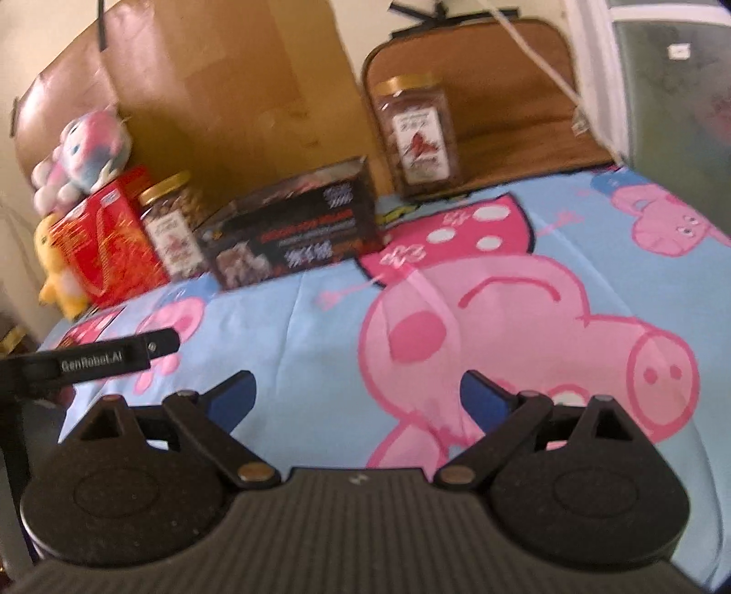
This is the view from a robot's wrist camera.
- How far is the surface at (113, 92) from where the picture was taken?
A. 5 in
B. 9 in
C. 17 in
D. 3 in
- C
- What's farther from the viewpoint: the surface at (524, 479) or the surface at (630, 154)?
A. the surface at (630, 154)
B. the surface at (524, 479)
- A
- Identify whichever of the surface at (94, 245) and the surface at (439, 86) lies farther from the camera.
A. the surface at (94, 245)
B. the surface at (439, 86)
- A
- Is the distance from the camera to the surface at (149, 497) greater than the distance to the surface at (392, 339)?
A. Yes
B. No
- B
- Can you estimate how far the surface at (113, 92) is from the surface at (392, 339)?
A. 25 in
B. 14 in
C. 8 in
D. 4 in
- A
